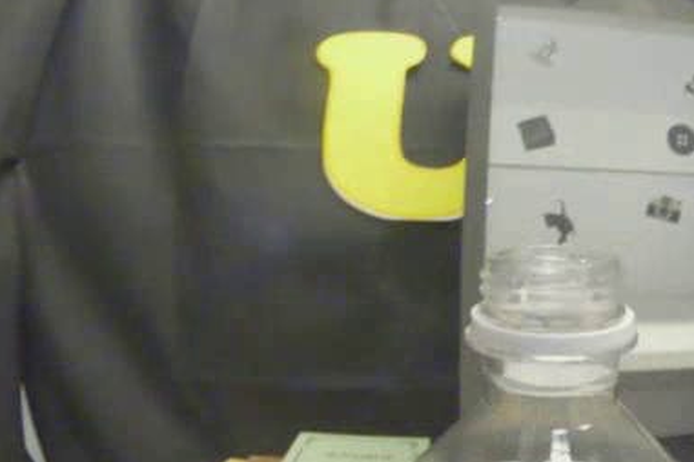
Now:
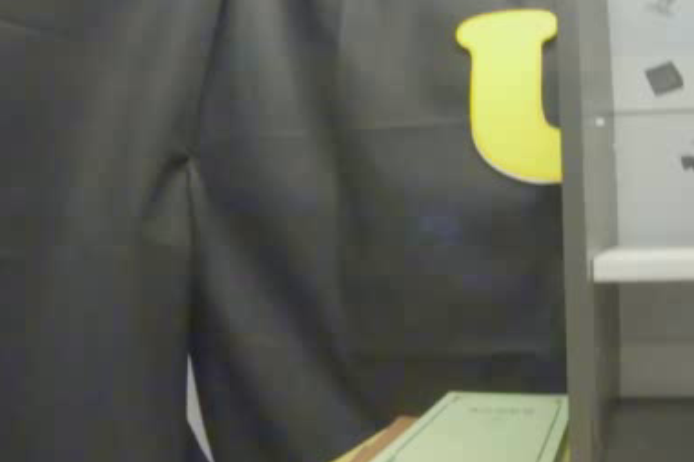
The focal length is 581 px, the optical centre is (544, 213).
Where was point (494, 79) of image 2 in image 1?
[352, 104]
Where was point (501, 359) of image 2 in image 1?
[342, 396]
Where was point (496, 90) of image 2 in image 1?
[353, 116]
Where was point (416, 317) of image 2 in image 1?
[255, 350]
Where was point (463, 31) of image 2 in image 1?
[325, 48]
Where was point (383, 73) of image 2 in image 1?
[233, 85]
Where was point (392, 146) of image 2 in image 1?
[236, 167]
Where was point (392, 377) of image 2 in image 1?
[231, 409]
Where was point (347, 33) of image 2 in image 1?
[200, 36]
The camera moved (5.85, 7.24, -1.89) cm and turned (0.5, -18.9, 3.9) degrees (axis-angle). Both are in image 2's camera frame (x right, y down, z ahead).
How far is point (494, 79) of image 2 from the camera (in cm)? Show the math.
Same point in image 1: (352, 104)
Lens distortion: too large to triangulate
Estimated depth ≈ 88.4 cm
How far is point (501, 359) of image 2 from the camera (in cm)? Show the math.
Same point in image 1: (342, 396)
Lens distortion: too large to triangulate
Estimated depth ≈ 85.6 cm
